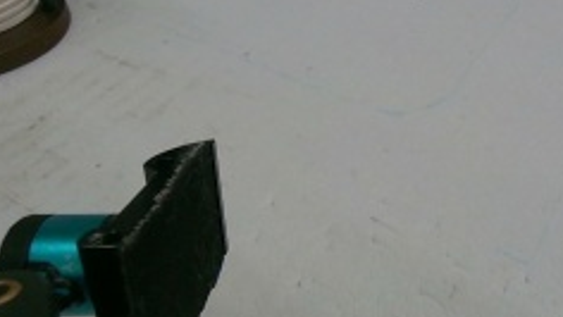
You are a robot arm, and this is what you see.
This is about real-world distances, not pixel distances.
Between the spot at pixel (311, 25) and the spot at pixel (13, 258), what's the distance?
26.9 cm

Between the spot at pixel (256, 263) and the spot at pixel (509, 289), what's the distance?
9.7 cm

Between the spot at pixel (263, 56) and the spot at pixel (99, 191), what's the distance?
12.2 cm

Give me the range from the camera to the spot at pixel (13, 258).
8.5 cm

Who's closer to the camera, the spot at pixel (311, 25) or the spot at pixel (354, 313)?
the spot at pixel (354, 313)

